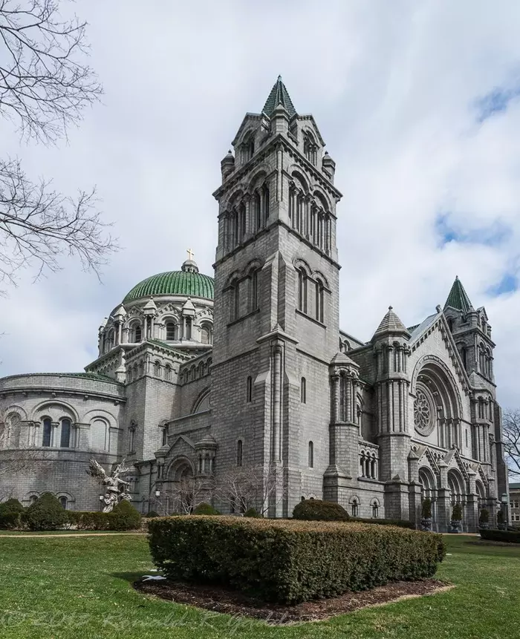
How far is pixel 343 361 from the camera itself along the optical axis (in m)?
38.1

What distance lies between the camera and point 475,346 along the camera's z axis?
57656 millimetres

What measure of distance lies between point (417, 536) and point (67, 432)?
40.1 meters

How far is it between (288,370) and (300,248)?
938 cm

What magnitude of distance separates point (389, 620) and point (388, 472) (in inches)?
1232

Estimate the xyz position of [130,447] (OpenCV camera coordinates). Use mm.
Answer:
(-11050, 10955, 49219)

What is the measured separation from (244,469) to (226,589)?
71.6 ft

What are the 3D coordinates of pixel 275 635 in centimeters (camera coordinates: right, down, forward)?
(23, 454, 828)

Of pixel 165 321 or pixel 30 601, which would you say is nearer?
pixel 30 601

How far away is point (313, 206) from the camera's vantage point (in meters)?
42.0

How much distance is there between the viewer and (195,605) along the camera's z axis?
10227 mm

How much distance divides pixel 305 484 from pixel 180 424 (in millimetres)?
13702

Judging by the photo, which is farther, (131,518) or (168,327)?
(168,327)

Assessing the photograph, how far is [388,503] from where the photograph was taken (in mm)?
38688

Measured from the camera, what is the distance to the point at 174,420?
44500 mm

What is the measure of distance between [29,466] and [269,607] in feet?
127

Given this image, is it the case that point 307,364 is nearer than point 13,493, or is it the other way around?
point 307,364

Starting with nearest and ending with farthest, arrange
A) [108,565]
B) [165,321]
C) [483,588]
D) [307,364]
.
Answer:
[483,588] < [108,565] < [307,364] < [165,321]

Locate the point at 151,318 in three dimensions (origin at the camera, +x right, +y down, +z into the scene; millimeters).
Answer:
(-11401, -78, 60906)

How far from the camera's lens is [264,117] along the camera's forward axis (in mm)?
42219

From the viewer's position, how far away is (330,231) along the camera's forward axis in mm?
42812

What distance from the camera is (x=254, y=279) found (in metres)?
39.0

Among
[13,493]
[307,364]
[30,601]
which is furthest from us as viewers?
[13,493]
